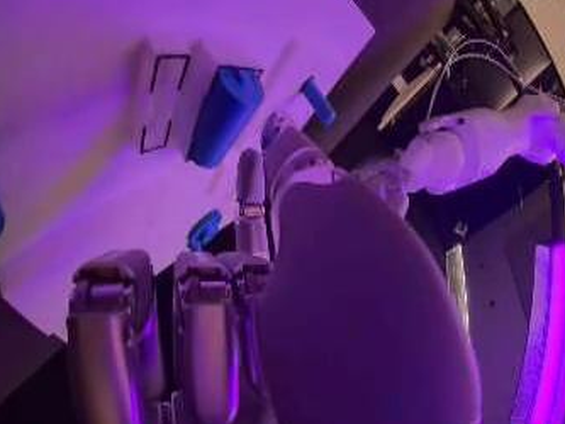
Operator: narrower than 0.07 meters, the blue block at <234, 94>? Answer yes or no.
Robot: yes
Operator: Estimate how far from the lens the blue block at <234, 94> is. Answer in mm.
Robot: 120 millimeters
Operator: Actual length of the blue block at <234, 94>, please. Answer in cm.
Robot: 6.1 centimeters
